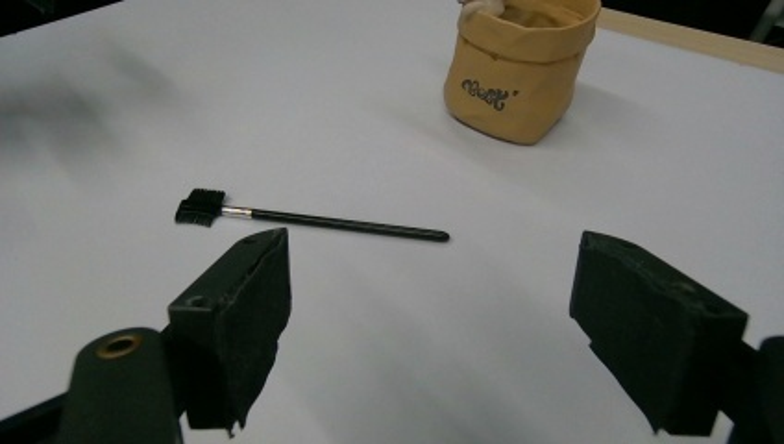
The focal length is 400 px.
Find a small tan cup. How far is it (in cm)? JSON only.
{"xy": [518, 49], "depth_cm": 21.6}
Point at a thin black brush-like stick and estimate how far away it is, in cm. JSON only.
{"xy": [202, 208], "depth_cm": 23.7}
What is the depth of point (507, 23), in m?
0.212
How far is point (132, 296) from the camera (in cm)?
20.5
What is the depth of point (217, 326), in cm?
6.4
